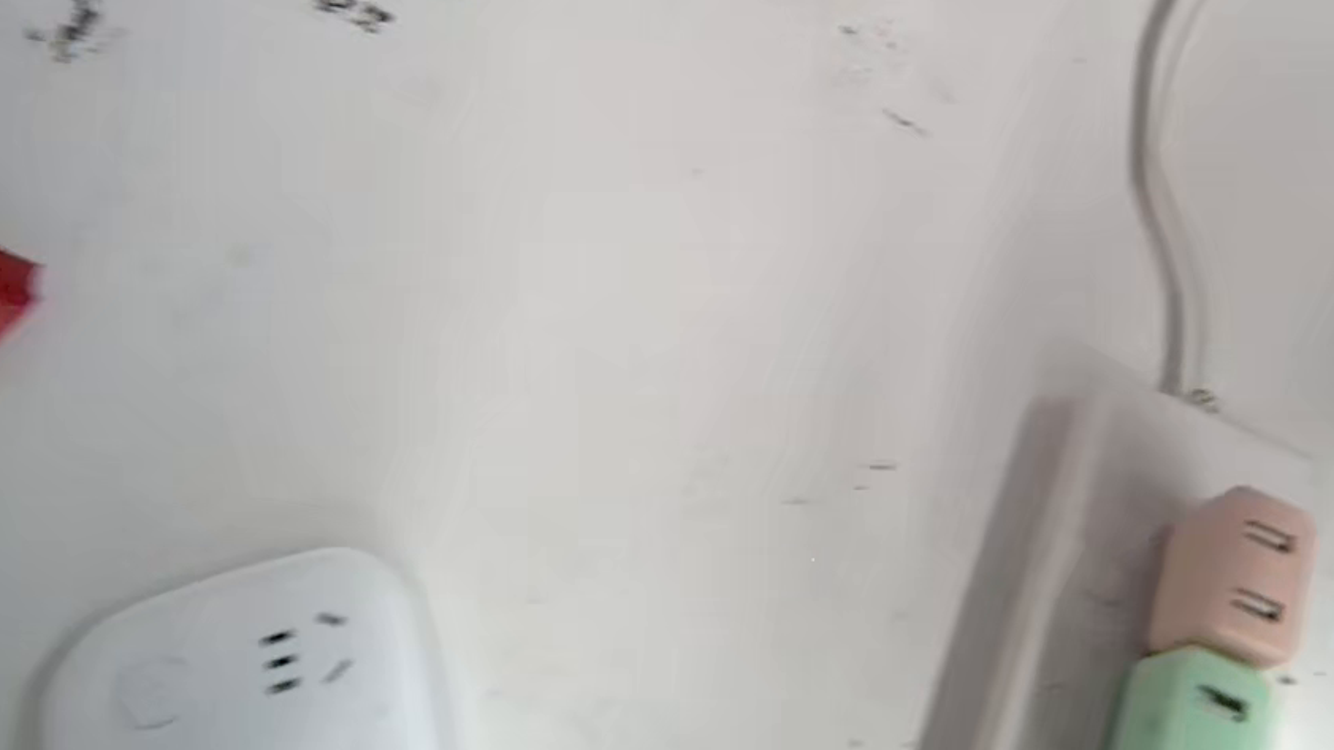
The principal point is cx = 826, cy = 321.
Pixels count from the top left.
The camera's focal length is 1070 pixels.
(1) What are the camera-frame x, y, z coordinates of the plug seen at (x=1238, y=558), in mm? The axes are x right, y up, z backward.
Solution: [108, -61, -279]
